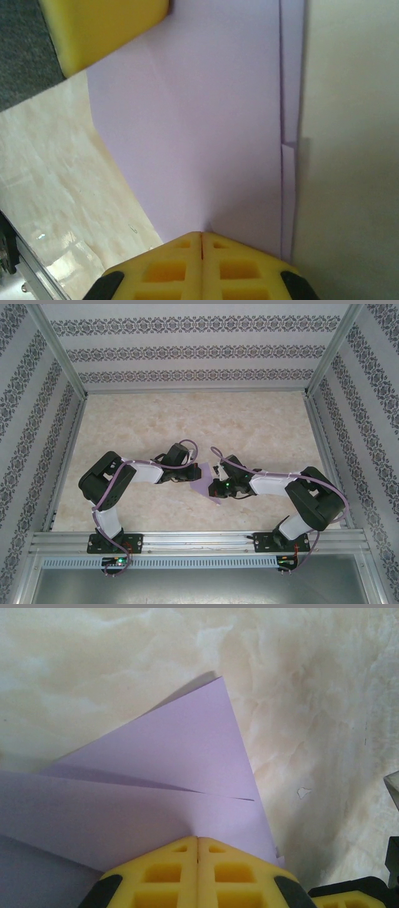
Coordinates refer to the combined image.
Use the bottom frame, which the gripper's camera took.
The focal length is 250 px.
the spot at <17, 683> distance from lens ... 5.8 cm
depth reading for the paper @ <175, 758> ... 8.8 cm
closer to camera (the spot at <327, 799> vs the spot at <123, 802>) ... the spot at <123, 802>
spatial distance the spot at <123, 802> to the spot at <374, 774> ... 25.9 cm
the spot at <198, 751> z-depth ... 9.4 cm
